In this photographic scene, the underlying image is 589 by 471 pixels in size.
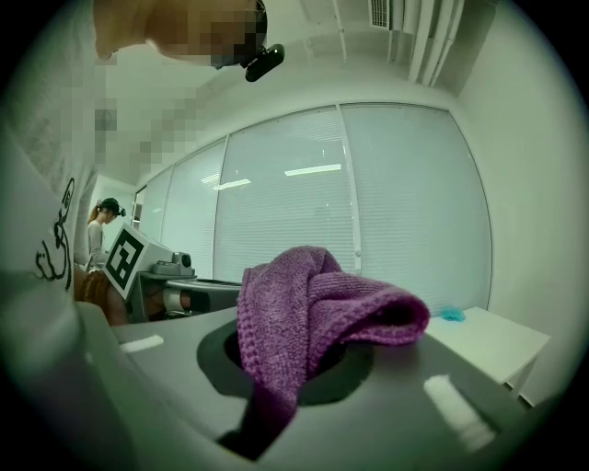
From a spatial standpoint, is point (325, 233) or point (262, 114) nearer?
point (325, 233)

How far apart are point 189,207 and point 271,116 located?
1274mm

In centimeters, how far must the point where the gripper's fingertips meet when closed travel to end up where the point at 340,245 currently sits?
78.1

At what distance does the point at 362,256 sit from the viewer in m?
0.774

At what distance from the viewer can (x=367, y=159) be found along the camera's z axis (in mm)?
818

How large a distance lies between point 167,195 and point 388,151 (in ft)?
8.460

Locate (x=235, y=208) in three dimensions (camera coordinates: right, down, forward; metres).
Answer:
(-0.472, -0.189, 1.097)

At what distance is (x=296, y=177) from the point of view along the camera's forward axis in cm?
95.8

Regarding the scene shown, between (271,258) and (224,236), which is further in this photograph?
(224,236)

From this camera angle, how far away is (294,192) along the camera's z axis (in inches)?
37.43

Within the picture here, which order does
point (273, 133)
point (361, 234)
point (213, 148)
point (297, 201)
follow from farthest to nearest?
point (213, 148) → point (273, 133) → point (297, 201) → point (361, 234)

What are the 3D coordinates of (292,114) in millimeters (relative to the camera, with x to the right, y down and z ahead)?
(1, -1059, 1044)

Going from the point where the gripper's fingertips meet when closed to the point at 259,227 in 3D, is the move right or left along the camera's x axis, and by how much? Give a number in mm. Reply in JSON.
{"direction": "left", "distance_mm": 236}

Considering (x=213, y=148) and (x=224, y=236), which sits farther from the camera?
(x=213, y=148)

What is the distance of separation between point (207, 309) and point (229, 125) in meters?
1.822

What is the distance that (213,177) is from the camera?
123.9cm

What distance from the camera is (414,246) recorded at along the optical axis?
0.674 meters

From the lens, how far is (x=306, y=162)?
0.948 metres

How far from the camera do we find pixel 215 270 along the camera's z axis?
3.581ft

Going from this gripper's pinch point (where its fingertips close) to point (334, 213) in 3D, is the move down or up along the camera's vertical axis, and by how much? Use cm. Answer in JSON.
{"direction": "up", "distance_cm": 16.2}

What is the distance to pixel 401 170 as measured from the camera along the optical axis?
736 mm

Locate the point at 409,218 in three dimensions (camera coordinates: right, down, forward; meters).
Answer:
(0.721, -0.077, 0.699)

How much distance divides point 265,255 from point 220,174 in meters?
0.910

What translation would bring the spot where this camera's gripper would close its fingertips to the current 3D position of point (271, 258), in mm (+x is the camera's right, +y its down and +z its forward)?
(-134, 135, 845)

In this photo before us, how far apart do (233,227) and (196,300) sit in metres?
1.057

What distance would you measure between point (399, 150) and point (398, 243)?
0.650m

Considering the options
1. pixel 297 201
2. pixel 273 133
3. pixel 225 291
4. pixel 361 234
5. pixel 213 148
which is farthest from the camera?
pixel 213 148
